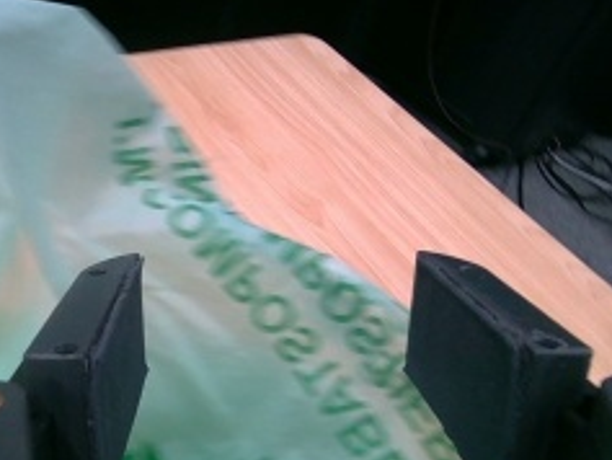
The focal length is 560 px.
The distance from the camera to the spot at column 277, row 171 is 44.7 cm.
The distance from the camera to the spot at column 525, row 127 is 161.5 cm.
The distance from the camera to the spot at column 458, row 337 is 8.8 cm.
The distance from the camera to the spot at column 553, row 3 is 140.9 cm.
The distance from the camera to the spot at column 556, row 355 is 7.1 cm.
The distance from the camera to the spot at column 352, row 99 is 55.7 cm.
